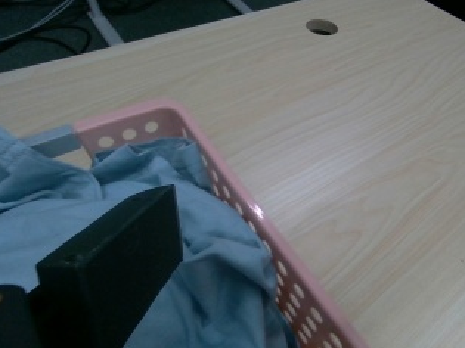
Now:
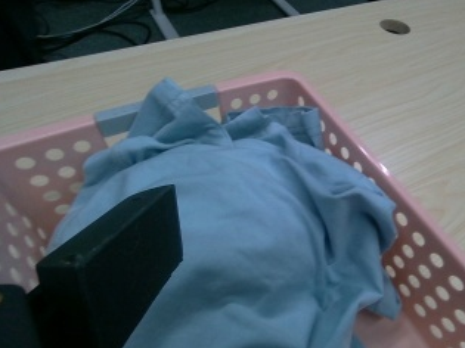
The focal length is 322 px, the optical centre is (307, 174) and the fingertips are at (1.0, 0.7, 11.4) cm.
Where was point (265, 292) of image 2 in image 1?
out of view
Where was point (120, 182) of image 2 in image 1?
out of view
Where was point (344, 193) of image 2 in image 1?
[200, 254]
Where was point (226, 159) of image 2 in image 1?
[70, 220]
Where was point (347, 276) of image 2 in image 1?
[231, 335]
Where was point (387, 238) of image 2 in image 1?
[267, 291]
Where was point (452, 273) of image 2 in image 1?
[331, 330]
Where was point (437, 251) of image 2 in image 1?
[315, 306]
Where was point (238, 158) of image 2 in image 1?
[88, 216]
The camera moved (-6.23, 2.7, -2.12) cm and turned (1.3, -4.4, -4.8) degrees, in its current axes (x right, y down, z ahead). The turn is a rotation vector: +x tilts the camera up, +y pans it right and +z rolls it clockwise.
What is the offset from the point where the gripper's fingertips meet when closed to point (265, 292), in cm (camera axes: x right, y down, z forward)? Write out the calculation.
Match in image 1: out of view, so can't triangulate
Estimated depth ~ 16.5 cm
Right of the camera = (x - centre x) * depth / focal length = (265 - 307) * 16.5 / 322 = -2.2 cm
Down from the camera = (y - centre y) * depth / focal length = (292 - 174) * 16.5 / 322 = 6.0 cm
Offset = (right, down, depth) - fingertips = (-2.2, 6.0, 16.5) - (1.0, 0.7, 11.4) = (-3.2, 5.3, 5.1) cm
Between the fingers? no
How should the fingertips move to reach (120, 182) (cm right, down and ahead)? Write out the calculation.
Match in image 1: out of view, so can't triangulate
Estimated depth ~ 19.5 cm
Right of the camera = (x - centre x) * depth / focal length = (120 - 307) * 19.5 / 322 = -11.3 cm
Down from the camera = (y - centre y) * depth / focal length = (182 - 174) * 19.5 / 322 = 0.5 cm
Offset = (right, down, depth) - fingertips = (-11.3, 0.5, 19.5) - (1.0, 0.7, 11.4) = (-12.3, -0.2, 8.1) cm
Between the fingers? no
